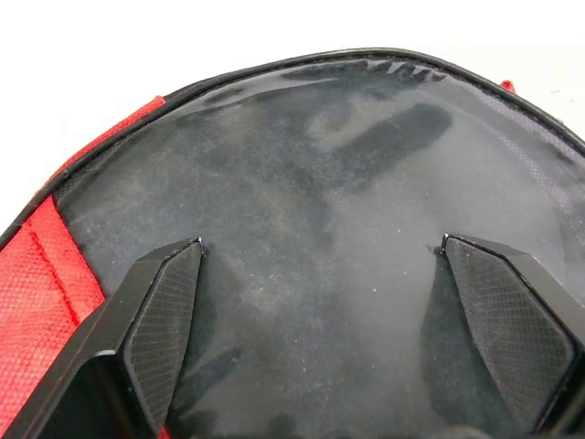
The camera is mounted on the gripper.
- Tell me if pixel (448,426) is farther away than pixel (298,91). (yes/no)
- No
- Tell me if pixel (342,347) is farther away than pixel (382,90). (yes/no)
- No
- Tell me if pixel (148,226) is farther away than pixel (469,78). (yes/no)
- No
